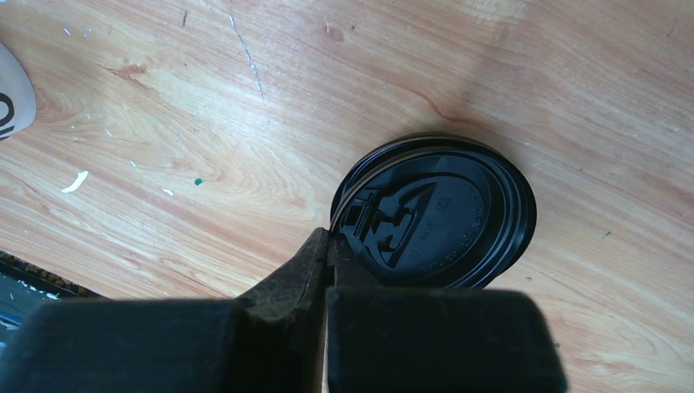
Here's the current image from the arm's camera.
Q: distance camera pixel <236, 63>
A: 16.7 centimeters
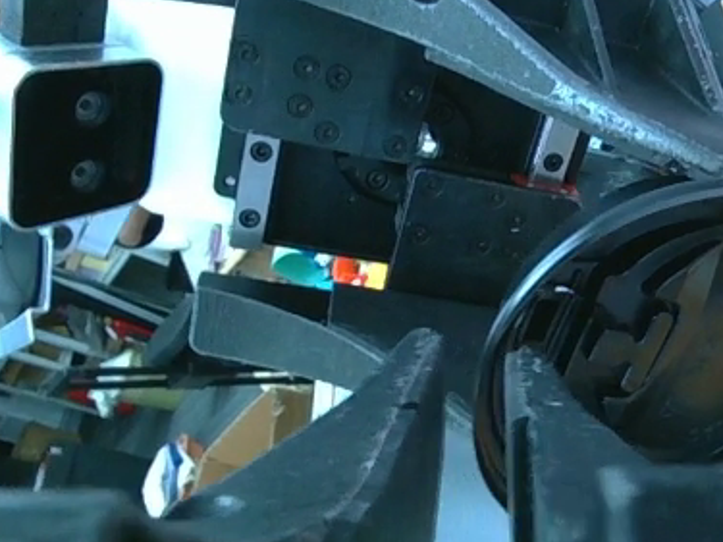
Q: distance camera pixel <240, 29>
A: 20.3 centimeters
